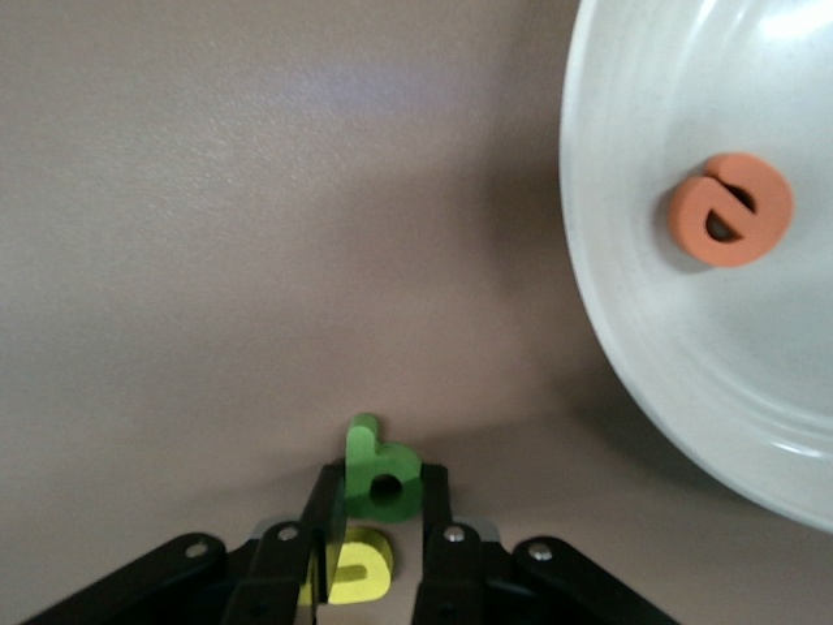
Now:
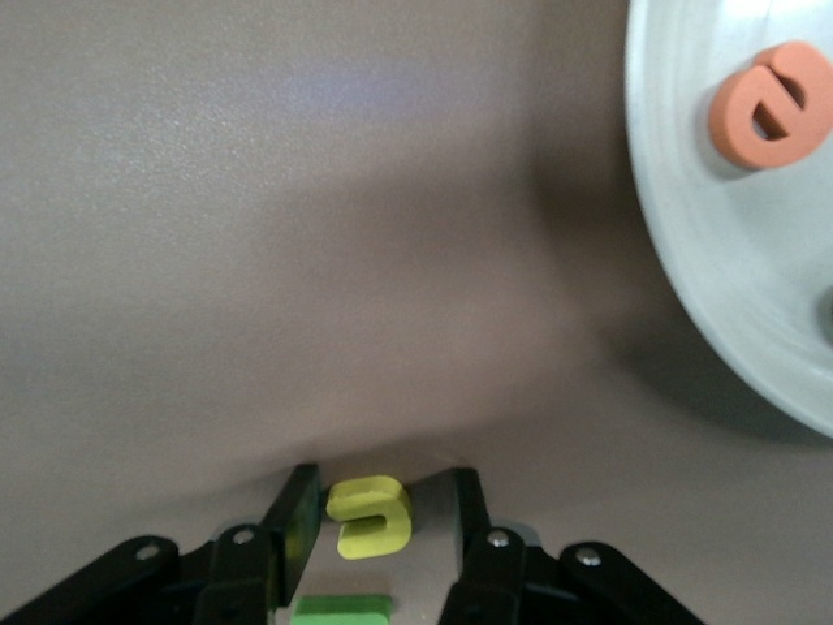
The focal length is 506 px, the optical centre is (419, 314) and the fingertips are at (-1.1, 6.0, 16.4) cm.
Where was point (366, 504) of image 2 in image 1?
[349, 554]
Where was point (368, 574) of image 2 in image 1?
[355, 616]
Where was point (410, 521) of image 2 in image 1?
[389, 571]
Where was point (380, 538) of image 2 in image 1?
[362, 586]
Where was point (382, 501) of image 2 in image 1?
[363, 552]
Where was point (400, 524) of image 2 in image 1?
[379, 574]
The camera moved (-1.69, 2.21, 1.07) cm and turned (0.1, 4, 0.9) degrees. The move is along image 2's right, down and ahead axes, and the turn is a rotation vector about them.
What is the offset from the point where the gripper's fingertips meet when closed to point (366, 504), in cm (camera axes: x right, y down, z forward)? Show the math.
Match in image 1: (349, 554)
Lens distortion: small
With the camera's turn undone = (349, 554) rotated by (-0.1, -4, -0.9) degrees = (316, 559)
Parallax in y = 559 - 504 = 55 px
Pixels from centre = 559 - 314 = 245 px
Depth = (focal length * move down - pixels from centre * move ahead) / parallax = (506 * 2.21 - 245 * 1.07) / 55 = (1118.26 - 262.15) / 55 = 856.11 / 55 = 15.6 cm
Right of the camera = (x - centre x) * depth / focal length = (366 - 419) * 15.6 / 506 = -1.6 cm
Down from the camera = (y - centre y) * depth / focal length = (504 - 314) * 15.6 / 506 = 5.9 cm
From the fingertips = (right, down, depth) - fingertips = (-1.6, 5.9, 15.6) - (-1.1, 6.0, 16.4) = (-0.5, -0.1, -0.8) cm
Between the fingers? yes
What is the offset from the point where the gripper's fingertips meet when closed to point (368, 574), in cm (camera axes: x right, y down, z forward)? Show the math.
Match in image 1: (355, 616)
Lens distortion: small
With the camera's turn undone = (355, 616) rotated by (-0.1, -4, -0.9) degrees = (323, 622)
Parallax in y = 622 - 574 = 48 px
Pixels from centre = 622 - 314 = 308 px
Depth = (focal length * move down - pixels from centre * move ahead) / parallax = (506 * 2.21 - 308 * 1.07) / 48 = (1118.26 - 329.56) / 48 = 788.7 / 48 = 16.4 cm
Right of the camera = (x - centre x) * depth / focal length = (368 - 419) * 16.4 / 506 = -1.7 cm
Down from the camera = (y - centre y) * depth / focal length = (574 - 314) * 16.4 / 506 = 8.4 cm
From the fingertips = (right, down, depth) - fingertips = (-1.7, 8.4, 16.4) - (-1.1, 6.0, 16.4) = (-0.6, 2.4, 0.0) cm
Between the fingers? no
